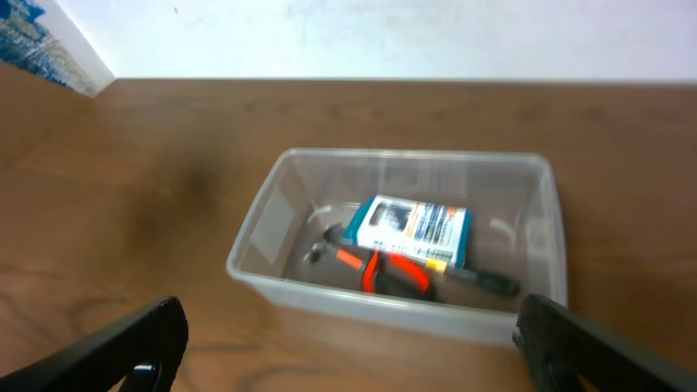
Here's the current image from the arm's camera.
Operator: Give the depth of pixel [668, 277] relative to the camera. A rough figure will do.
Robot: 359 mm
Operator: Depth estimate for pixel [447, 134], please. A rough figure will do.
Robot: 561 mm
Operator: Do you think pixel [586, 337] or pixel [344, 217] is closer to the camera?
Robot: pixel [586, 337]
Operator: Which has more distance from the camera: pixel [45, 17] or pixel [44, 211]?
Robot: pixel [45, 17]
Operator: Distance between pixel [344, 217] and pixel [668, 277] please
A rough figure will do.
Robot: 365 mm
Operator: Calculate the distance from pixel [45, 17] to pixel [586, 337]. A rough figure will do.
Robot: 1126 mm
